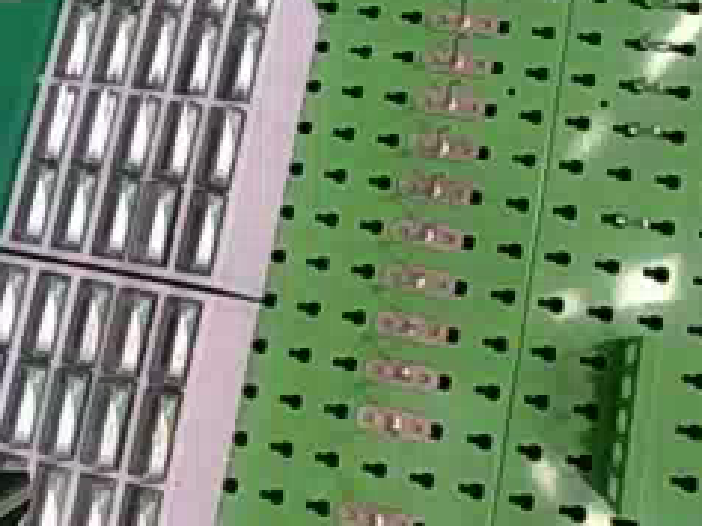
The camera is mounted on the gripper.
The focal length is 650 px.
* **depth reading for the point at (x=153, y=179) (m):** 0.57
* **farthest of the point at (x=251, y=310) and the point at (x=182, y=358):** point at (x=251, y=310)
* **the point at (x=150, y=147) observed depth (m):** 0.58
* **closer one (the point at (x=111, y=352), the point at (x=388, y=1)):** point at (x=111, y=352)
* **the point at (x=643, y=123) distance from viewpoint (m):** 0.68
* **direct distance the point at (x=388, y=1)–the point at (x=153, y=179) (m):** 0.36
